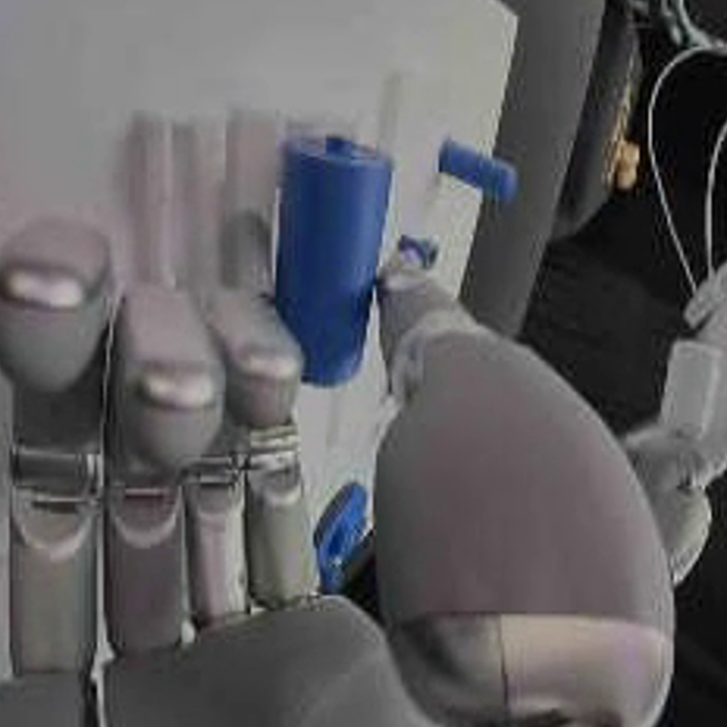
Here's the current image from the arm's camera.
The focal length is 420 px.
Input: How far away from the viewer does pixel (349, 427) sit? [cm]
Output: 26.6 centimetres
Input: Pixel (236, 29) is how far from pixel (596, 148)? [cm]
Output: 148.9 centimetres
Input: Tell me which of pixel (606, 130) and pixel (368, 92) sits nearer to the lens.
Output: pixel (368, 92)
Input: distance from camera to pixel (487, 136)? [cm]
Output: 27.7 centimetres
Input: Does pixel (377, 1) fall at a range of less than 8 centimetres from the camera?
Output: no
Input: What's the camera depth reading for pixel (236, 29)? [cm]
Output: 10.6 centimetres
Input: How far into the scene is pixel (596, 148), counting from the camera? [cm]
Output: 124.2 centimetres
